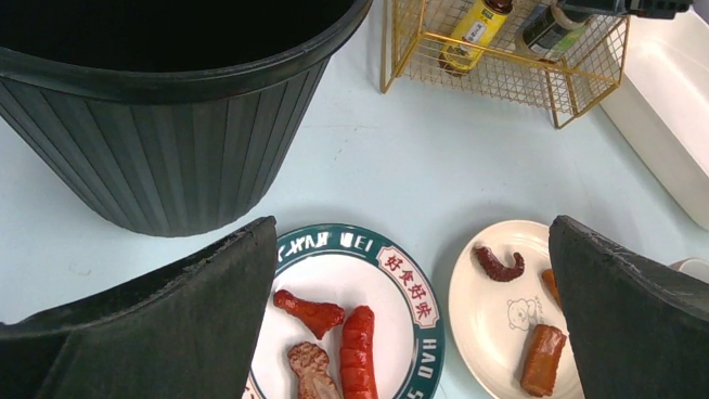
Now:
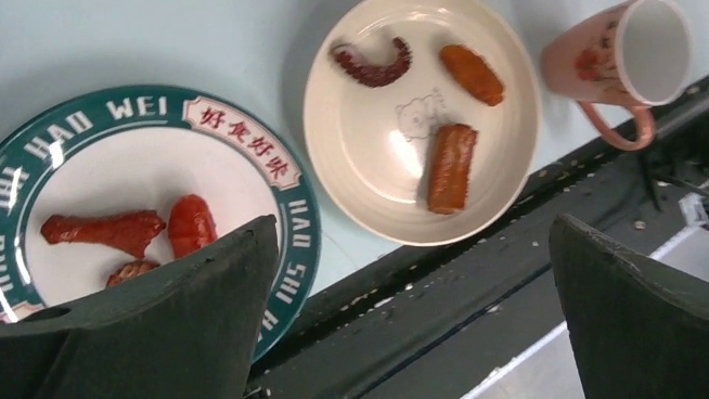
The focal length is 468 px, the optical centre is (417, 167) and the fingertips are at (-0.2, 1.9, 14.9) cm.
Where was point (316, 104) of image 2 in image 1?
[458, 279]
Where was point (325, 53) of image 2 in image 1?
[470, 247]
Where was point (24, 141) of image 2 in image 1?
[292, 238]
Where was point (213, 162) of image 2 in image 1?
[382, 293]
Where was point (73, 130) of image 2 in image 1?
[316, 242]
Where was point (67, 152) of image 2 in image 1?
[307, 254]
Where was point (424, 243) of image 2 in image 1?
out of view
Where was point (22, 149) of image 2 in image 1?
[289, 242]
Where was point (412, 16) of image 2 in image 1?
[528, 244]
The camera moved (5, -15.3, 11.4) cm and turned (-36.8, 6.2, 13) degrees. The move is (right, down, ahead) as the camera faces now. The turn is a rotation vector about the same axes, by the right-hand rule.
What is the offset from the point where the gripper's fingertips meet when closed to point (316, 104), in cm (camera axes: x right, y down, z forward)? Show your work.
Same point in image 1: (458, 279)
Lens distortion: small
Without the rotation = (458, 279) rotated by (36.8, -6.2, -13) degrees = (396, -39)
Disparity in y = -39 - 104 = -143 px
Pixels from centre = -39 - 167 = -206 px
Depth = (focal length * move down - pixels from centre * move ahead) / disparity = (468 * (-15.3) - (-206) * 11.4) / (-143) = (-7160.4 - (-2348.4)) / (-143) = -4812 / (-143) = 33.7 cm
Right of the camera = (x - centre x) * depth / focal length = (316 - 417) * 33.7 / 468 = -7.3 cm
Down from the camera = (y - centre y) * depth / focal length = (104 - 167) * 33.7 / 468 = -4.5 cm
From the fingertips = (right, down, depth) - fingertips = (-7.3, -4.5, 33.7) - (-0.2, 1.9, 14.9) = (-7.1, -6.4, 18.8) cm
If I closed now, would that point be between the fingertips? no
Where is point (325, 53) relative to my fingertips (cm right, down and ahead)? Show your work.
Same point in image 1: (470, 247)
Lens distortion: small
Without the rotation = (470, 247) rotated by (36.8, -6.2, -13) degrees = (401, -79)
Disparity in y = -79 - 53 = -132 px
Pixels from centre = -79 - 167 = -246 px
Depth = (focal length * move down - pixels from centre * move ahead) / disparity = (468 * (-15.3) - (-246) * 11.4) / (-132) = (-7160.4 - (-2804.4)) / (-132) = -4356 / (-132) = 33.0 cm
Right of the camera = (x - centre x) * depth / focal length = (325 - 417) * 33.0 / 468 = -6.5 cm
Down from the camera = (y - centre y) * depth / focal length = (53 - 167) * 33.0 / 468 = -8.0 cm
From the fingertips = (right, down, depth) - fingertips = (-6.5, -8.0, 33.0) - (-0.2, 1.9, 14.9) = (-6.3, -9.9, 18.1) cm
If I closed now, would that point be between the fingertips? no
